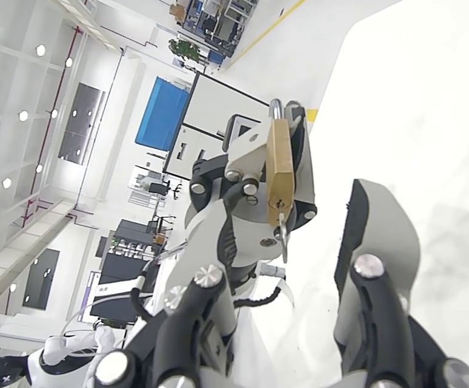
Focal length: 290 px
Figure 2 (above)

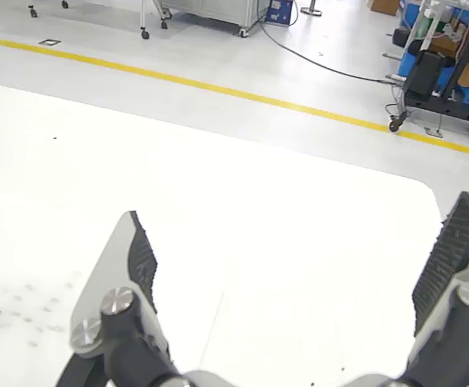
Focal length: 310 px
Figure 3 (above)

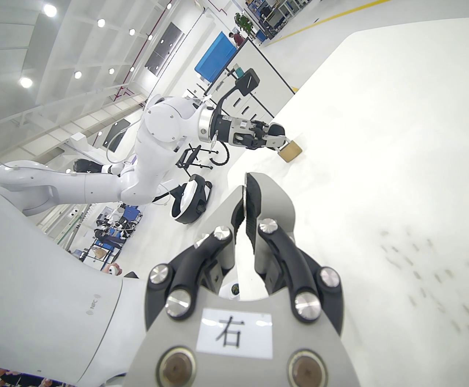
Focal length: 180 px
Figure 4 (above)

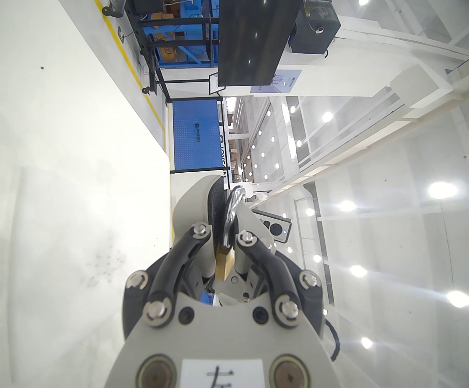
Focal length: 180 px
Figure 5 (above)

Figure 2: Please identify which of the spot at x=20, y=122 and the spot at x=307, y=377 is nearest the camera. The spot at x=307, y=377 is nearer the lens.
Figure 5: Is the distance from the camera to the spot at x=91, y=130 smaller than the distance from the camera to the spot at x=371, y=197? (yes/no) yes
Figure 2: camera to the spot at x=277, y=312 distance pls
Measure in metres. Roughly 0.50 m from the viewpoint.
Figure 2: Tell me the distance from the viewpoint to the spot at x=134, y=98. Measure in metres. Roughly 6.16 m.
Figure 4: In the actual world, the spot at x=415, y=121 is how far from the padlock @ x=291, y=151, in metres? About 0.21 m apart.
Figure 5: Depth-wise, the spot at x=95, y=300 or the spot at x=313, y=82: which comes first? The spot at x=95, y=300 sits closer.
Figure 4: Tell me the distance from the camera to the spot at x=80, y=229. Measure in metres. Its depth is about 4.09 m.
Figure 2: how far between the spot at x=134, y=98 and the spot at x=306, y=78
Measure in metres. Somewhere around 4.64 m.
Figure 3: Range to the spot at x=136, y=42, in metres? I'd say 2.71 m.
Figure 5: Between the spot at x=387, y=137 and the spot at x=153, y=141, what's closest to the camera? Looks like the spot at x=153, y=141.
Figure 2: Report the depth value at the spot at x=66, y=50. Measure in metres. Maybe 5.80 m.
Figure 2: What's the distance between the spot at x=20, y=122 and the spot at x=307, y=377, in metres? I get 6.33 m.
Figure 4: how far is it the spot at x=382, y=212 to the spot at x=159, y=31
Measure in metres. Close to 6.98 m.
